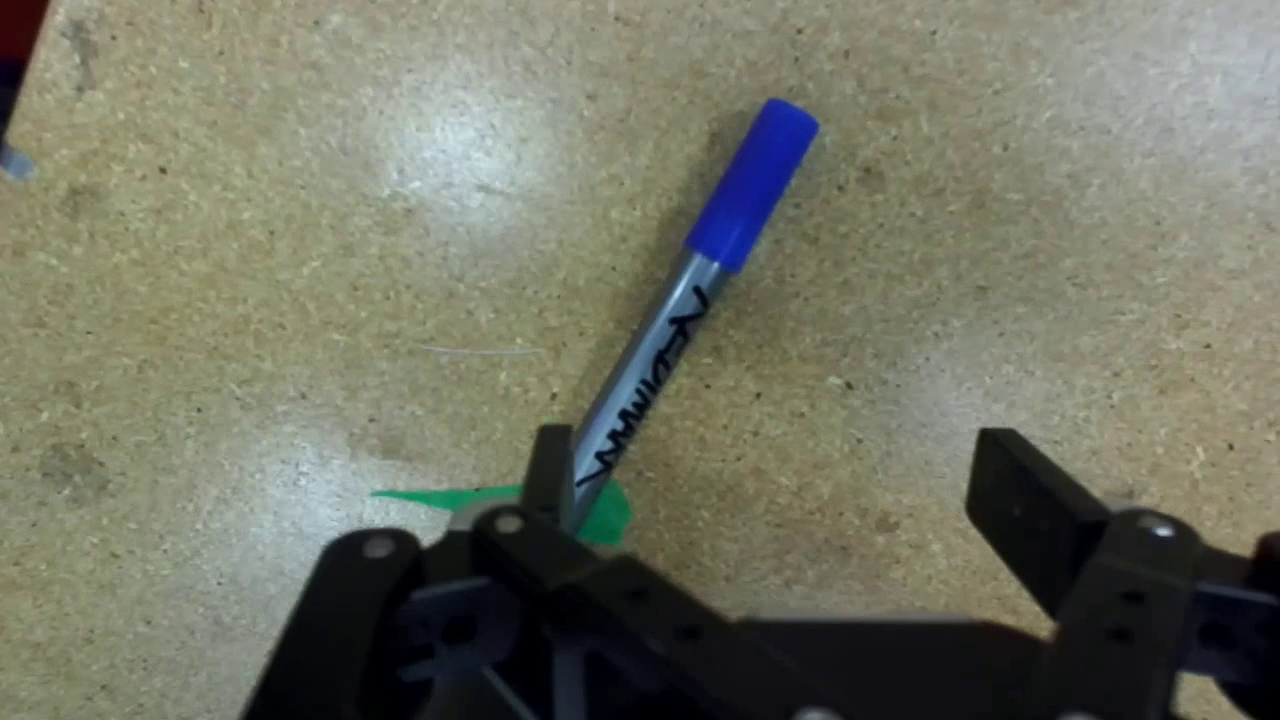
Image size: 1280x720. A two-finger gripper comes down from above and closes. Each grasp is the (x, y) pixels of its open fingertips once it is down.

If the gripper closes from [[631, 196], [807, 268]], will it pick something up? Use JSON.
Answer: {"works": true}

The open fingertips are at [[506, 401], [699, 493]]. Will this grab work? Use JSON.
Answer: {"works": false, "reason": "off_balance"}

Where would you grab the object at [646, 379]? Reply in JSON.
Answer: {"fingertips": [[623, 268], [735, 331]]}

